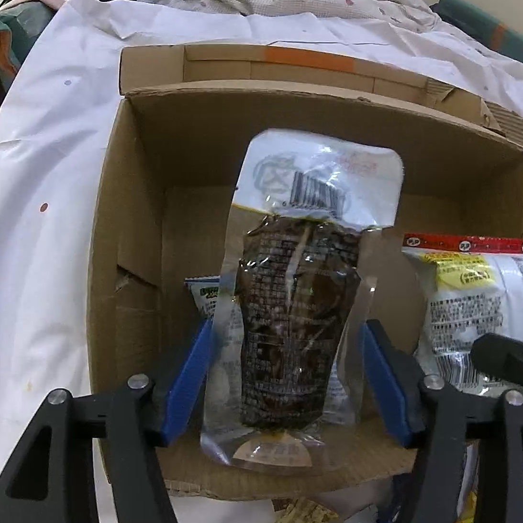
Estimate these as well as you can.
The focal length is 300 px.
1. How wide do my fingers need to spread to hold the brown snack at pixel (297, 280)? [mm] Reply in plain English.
Measured across, the brown snack at pixel (297, 280) comes to 38mm.
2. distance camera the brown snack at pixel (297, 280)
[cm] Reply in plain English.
The distance between the lens and the brown snack at pixel (297, 280) is 11cm.
